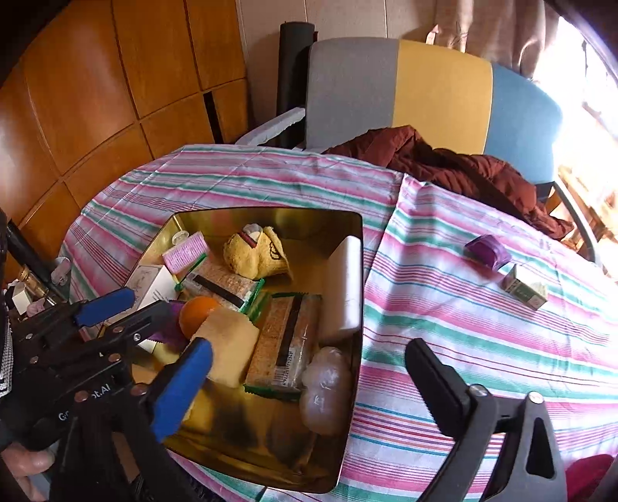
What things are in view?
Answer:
A metal tray of assorted items, a striped cloth, a chair, brown fabric, two small items on the cloth and black robot arms.
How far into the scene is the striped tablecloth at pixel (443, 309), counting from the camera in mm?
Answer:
235
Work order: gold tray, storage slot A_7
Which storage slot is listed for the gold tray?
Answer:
A_7
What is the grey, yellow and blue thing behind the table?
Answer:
A chair
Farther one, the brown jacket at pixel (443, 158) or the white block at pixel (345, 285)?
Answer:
brown jacket
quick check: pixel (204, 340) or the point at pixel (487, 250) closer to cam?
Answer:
pixel (204, 340)
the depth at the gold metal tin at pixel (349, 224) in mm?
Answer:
277
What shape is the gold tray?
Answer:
Rectangular with rounded corners
